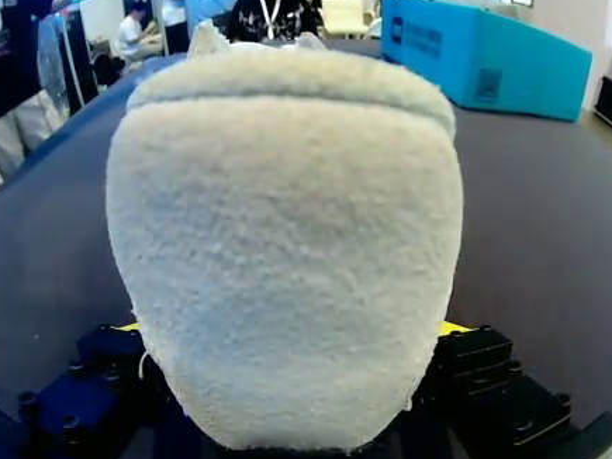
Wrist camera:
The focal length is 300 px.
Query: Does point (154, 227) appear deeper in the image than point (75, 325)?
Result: No.
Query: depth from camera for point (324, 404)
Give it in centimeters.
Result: 6 cm.
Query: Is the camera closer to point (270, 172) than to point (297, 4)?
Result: Yes.
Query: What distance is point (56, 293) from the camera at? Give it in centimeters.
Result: 14 cm.
